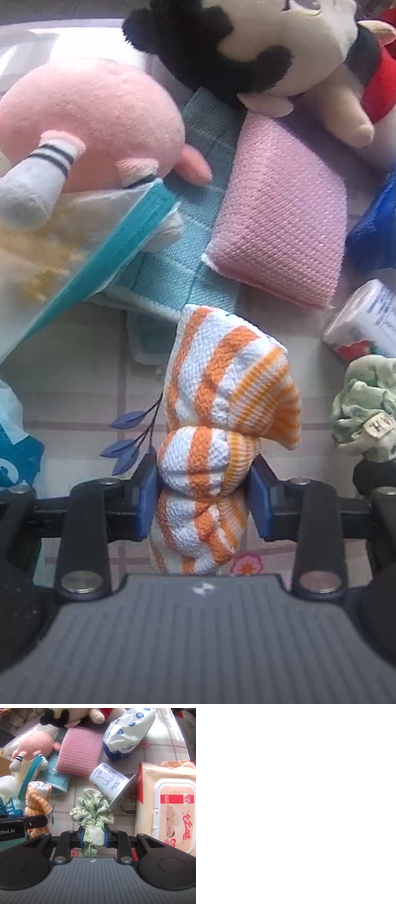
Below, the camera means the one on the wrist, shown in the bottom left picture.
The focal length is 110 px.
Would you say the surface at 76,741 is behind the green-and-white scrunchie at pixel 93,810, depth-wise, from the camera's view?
yes
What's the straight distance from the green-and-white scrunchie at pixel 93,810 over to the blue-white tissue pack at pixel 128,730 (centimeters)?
12.3 centimetres
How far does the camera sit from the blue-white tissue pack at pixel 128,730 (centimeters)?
12.8 centimetres
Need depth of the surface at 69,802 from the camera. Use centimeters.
22.5 centimetres
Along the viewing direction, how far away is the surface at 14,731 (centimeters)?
105.9 centimetres
